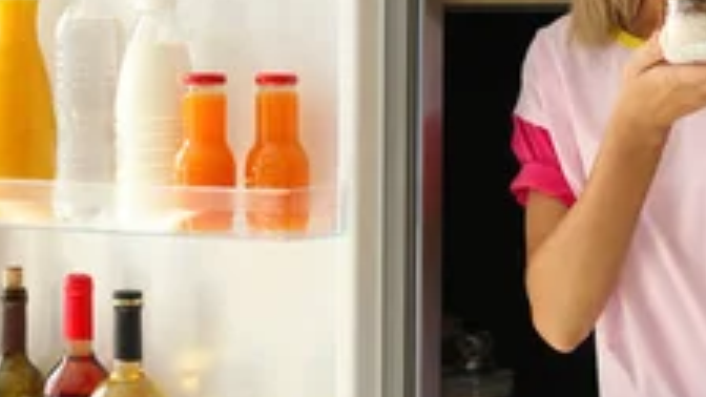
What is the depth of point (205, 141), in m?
2.06
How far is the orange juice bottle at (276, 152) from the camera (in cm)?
203.9
